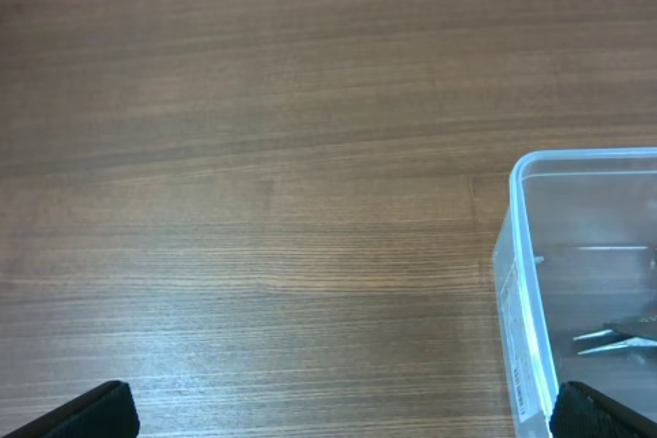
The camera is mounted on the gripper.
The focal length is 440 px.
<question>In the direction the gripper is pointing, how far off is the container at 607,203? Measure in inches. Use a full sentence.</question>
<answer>The container at 607,203 lies ahead of the gripper tips, along the gripper axis, by 7.6 inches.</answer>
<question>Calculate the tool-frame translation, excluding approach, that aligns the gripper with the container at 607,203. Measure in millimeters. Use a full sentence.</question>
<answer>The alignment correction needed for the container at 607,203 in the tool frame is 165 millimeters to the right and 26 millimeters down.</answer>
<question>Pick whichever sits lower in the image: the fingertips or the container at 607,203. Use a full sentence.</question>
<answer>The fingertips are lower in the image.</answer>
